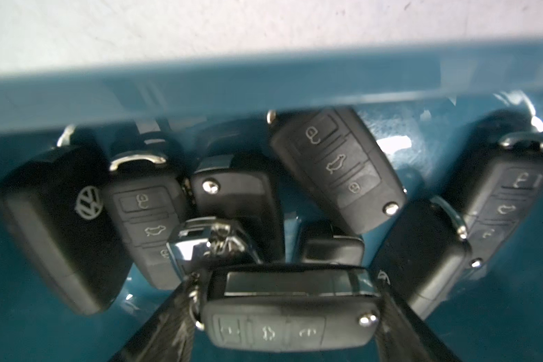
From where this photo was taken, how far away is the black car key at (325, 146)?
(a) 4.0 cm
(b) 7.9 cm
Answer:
(b) 7.9 cm
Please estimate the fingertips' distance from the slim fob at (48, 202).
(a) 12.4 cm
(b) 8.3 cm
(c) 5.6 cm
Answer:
(b) 8.3 cm
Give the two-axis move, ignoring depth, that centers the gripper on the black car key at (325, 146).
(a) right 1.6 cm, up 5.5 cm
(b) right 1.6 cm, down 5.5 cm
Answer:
(a) right 1.6 cm, up 5.5 cm
